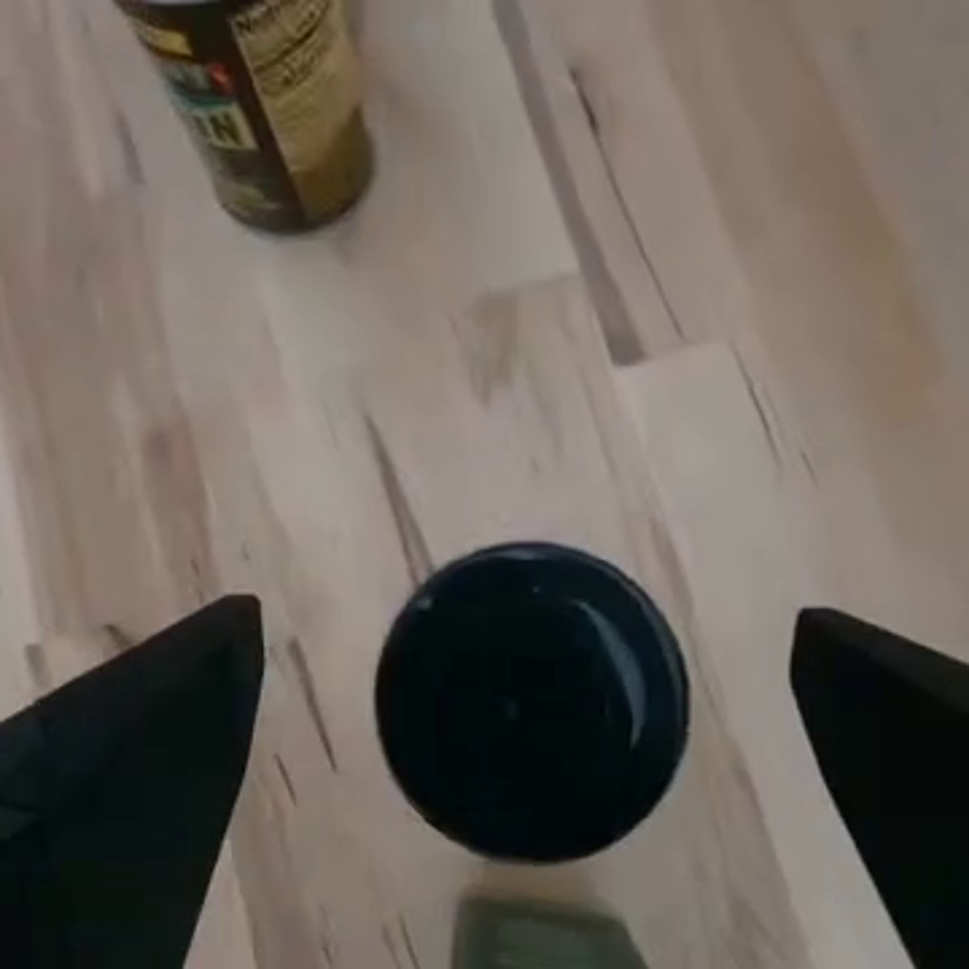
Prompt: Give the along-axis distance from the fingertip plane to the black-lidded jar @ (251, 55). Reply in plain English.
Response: The axial distance from the jaws to the black-lidded jar @ (251, 55) is 0.105 m.

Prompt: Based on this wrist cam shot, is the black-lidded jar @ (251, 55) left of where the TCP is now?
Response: Yes.

